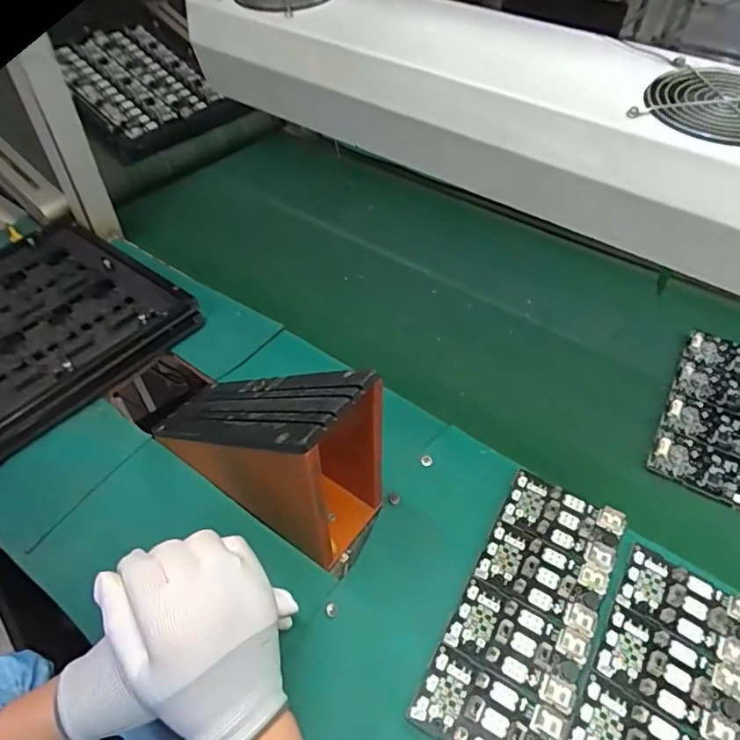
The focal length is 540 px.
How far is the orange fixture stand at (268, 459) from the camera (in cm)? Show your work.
Edges: (153, 436), (381, 436)
True size ≈ 18.7 cm
Size in pixels = 381 - 153 = 228 px
Distance from the camera = focal length × true size / size in pixels = 540 × 18.7 / 228 = 44.3 cm
